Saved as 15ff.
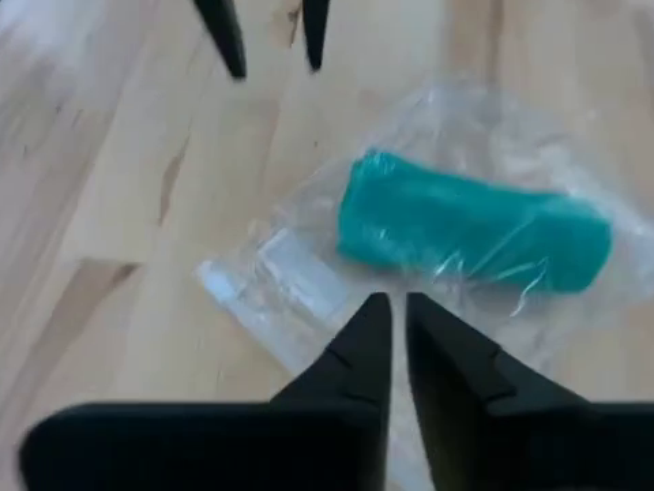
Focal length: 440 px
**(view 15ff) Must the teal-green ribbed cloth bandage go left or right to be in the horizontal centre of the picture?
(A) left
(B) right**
A

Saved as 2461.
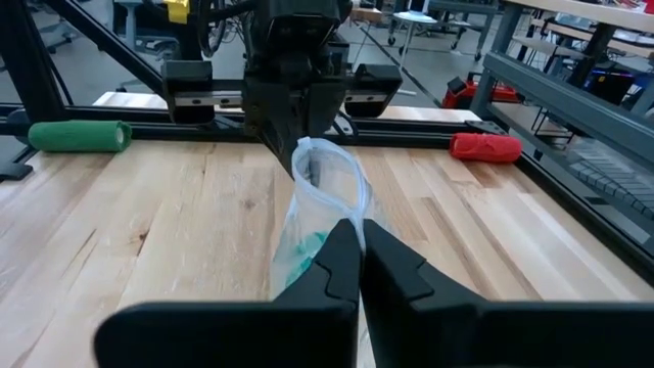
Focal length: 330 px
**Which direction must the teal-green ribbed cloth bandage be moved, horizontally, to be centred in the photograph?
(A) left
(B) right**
B

